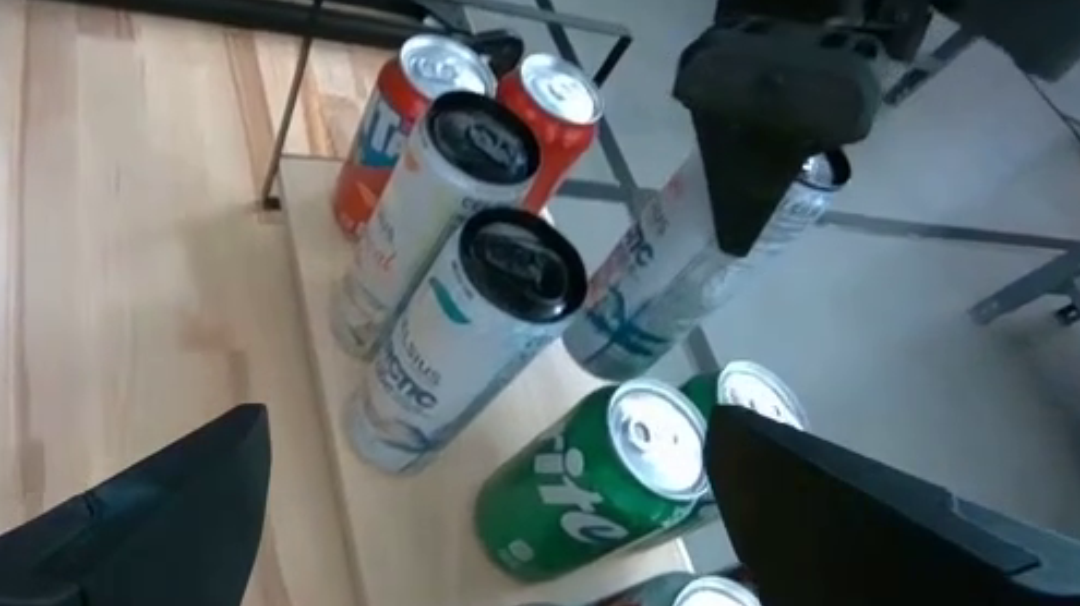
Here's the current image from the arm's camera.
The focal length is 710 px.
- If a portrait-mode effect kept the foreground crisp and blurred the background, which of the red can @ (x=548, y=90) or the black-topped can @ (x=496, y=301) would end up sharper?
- the black-topped can
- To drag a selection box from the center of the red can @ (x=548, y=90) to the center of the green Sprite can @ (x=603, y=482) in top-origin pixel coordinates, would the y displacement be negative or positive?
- positive
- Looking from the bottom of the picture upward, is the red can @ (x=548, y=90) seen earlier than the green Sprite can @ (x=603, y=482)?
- no
